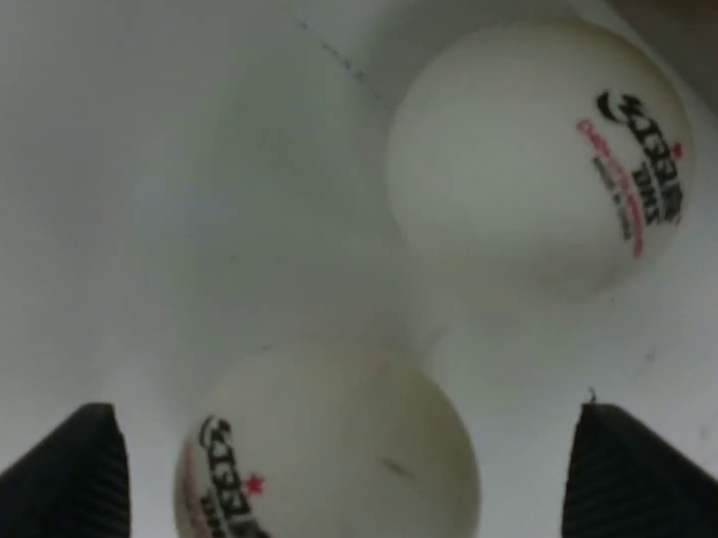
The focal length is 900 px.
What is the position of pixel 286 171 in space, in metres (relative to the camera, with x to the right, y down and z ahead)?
(-0.012, -0.016, 0.145)

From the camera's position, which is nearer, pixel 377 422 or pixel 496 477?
pixel 377 422

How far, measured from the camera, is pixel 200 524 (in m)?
0.110

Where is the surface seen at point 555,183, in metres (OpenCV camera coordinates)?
(0.023, -0.010, 0.108)

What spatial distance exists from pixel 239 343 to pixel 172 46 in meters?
0.049

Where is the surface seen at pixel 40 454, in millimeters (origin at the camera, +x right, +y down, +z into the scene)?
(-35, 20, 99)

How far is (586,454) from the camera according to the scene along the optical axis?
11.3 cm

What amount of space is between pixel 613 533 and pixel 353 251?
0.060 meters

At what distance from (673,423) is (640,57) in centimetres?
6.6

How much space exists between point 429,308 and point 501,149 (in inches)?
1.72

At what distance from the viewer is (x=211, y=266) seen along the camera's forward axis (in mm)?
144

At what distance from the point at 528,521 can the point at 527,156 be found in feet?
0.226

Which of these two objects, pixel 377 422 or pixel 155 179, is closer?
pixel 377 422

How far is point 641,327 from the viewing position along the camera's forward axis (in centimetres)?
15.1

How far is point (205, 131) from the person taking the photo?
14.4 cm

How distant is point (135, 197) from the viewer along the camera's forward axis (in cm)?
14.3

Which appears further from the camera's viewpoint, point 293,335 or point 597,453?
point 293,335

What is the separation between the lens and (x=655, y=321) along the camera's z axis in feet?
0.498

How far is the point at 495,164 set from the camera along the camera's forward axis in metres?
0.110

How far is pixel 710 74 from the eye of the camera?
131 millimetres

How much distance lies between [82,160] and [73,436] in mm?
54
